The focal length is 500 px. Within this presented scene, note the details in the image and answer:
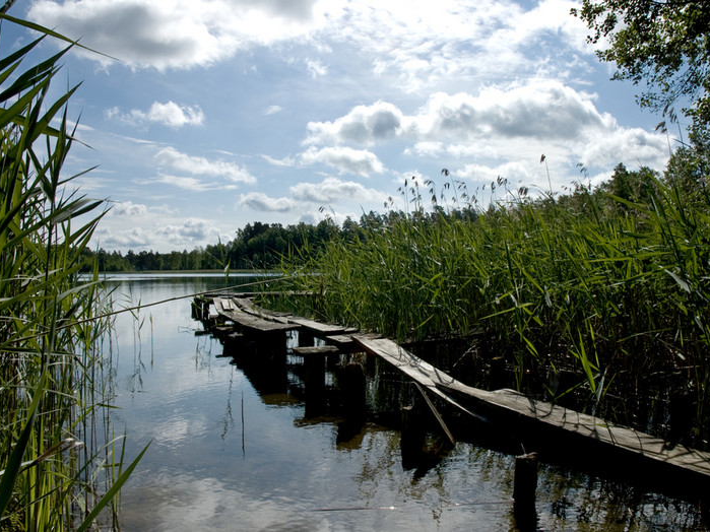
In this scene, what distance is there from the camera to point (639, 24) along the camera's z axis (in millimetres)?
12684

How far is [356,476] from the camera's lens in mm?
3754

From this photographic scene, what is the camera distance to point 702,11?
1100 cm

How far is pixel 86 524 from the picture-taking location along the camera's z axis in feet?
4.49

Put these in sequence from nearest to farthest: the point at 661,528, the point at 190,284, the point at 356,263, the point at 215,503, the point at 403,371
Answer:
the point at 661,528 → the point at 215,503 → the point at 403,371 → the point at 356,263 → the point at 190,284

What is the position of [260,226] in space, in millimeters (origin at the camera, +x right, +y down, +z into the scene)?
(-7305, -3032, 38855)

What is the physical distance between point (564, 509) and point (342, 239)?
245 inches

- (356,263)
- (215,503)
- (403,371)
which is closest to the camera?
(215,503)

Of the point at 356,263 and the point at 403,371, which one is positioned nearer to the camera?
the point at 403,371

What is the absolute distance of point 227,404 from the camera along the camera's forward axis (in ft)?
19.6

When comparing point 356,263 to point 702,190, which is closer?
point 702,190

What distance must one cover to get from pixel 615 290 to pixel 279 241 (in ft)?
27.9

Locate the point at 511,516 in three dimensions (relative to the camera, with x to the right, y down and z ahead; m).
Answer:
(0.95, 1.52, 2.98)

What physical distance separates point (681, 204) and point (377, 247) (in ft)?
12.6

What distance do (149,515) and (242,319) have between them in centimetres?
542

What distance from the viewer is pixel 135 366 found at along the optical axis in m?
8.21

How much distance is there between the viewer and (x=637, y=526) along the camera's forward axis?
281 cm

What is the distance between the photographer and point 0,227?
131 centimetres

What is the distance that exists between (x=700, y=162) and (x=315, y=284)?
631cm

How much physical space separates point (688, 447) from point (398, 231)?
427cm

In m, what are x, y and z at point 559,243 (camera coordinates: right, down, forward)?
(1.69, -0.19, 4.04)

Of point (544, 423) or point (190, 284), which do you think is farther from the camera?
point (190, 284)

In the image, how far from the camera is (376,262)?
6.63m
